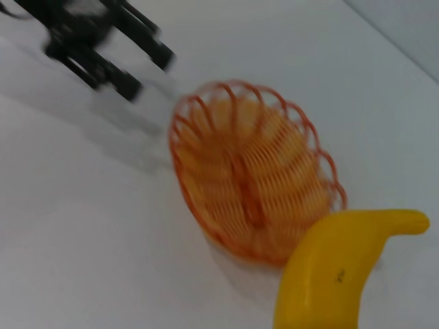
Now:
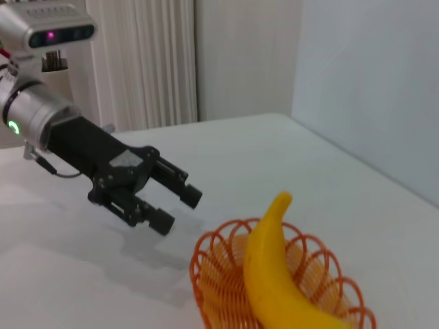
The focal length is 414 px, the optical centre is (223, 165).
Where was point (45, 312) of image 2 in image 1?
[22, 170]
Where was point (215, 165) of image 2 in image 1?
[196, 11]
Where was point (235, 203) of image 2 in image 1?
[217, 59]
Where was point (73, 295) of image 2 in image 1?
[50, 154]
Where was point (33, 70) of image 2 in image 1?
out of view
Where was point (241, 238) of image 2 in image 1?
[221, 104]
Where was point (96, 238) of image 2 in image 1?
[68, 92]
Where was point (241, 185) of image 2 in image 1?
[224, 38]
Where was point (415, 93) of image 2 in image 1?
out of view
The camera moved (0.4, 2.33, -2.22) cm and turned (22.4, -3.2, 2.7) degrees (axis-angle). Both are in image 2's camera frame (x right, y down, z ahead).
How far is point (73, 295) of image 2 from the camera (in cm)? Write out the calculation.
Same point in image 1: (50, 154)
Lens distortion: small
Without the rotation = (50, 154) rotated by (-22.4, 3.2, -2.7) degrees = (69, 330)
Parallax in y = 330 − 295 = 35 px
Pixels from centre = 330 − 165 = 165 px
Depth = (focal length × move down − pixels from centre × move ahead) ÷ parallax = (414 × 2.33 − 165 × (-2.22)) ÷ 35 = (964.62 − (-366.3)) ÷ 35 = 1330.92 ÷ 35 = 38.0 cm
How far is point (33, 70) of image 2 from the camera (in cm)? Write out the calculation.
Same point in image 1: out of view, so can't triangulate
Estimated depth ≈ 39.6 cm
